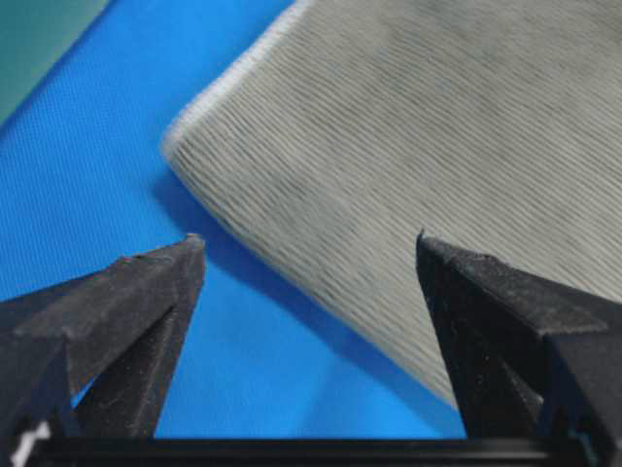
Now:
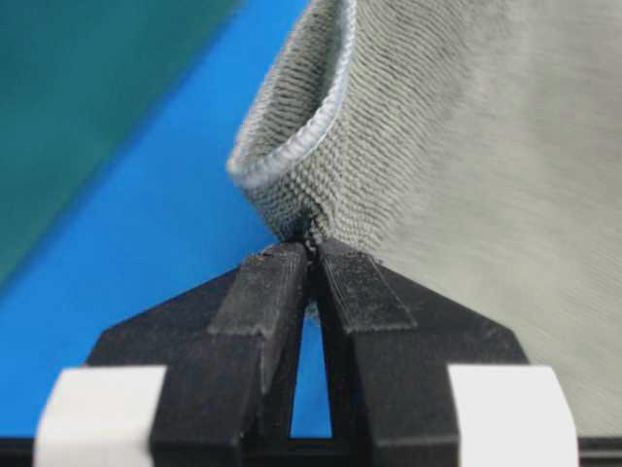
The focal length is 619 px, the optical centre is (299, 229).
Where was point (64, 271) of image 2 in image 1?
out of view
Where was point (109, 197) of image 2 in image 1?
[36, 149]
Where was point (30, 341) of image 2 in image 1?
out of view
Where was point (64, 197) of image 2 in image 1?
out of view
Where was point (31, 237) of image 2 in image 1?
out of view
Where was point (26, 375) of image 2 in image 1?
out of view
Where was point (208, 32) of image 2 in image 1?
out of view
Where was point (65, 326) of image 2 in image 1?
out of view
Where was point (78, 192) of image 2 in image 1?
out of view
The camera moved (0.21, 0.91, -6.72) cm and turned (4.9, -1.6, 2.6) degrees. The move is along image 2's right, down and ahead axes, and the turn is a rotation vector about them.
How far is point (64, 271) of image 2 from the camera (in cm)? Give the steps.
Match in image 1: out of view, so can't triangulate
Estimated depth: about 27.2 cm
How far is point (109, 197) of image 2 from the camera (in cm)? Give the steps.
Match in image 1: (36, 149)
Lens distortion: small
Without the rotation = (36, 149) rotated by (-4.9, 1.6, -2.6) degrees = (56, 214)
Disparity in x = 56 - 109 = -53 px
Pixels from centre = 56 - 299 = -243 px
Depth = (focal length * move right - pixels from centre * move ahead) / disparity = (619 * 0.21 - (-243) * (-6.72)) / (-53) = (129.99 - 1632.96) / (-53) = -1502.97 / (-53) = 28.4 cm
